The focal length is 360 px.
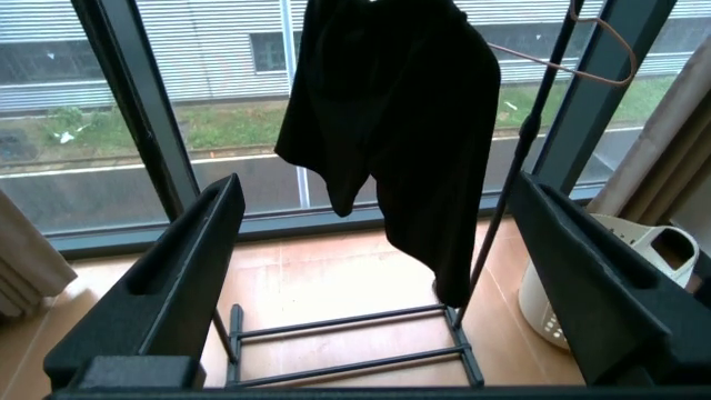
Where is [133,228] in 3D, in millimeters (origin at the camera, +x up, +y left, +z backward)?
(-121, 953, -1550)

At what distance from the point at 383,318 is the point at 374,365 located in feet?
0.57

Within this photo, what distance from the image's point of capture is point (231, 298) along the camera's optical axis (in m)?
1.36

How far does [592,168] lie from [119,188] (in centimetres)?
205.3

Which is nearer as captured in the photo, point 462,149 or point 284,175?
point 462,149

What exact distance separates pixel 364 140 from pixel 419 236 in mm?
205

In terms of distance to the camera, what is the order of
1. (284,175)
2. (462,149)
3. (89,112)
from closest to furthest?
(462,149), (89,112), (284,175)

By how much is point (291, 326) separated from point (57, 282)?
90.0 cm

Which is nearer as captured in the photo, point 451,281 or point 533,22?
point 451,281

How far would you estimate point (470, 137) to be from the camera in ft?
1.64

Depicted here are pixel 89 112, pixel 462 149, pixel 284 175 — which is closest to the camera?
pixel 462 149

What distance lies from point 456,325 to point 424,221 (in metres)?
0.74

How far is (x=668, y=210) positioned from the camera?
1511mm

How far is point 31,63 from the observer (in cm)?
102.7

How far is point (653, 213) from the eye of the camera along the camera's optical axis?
142.8 centimetres

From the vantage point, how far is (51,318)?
133.0cm

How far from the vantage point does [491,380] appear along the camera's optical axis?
1136 millimetres

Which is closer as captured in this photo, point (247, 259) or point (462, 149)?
point (462, 149)

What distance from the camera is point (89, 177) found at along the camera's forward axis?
4.367ft

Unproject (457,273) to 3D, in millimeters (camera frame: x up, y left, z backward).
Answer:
(-122, -170, -598)

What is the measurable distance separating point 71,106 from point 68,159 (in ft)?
0.73

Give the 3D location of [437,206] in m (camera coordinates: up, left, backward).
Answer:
(-0.010, -0.138, -0.605)

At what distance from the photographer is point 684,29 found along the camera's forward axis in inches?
49.34
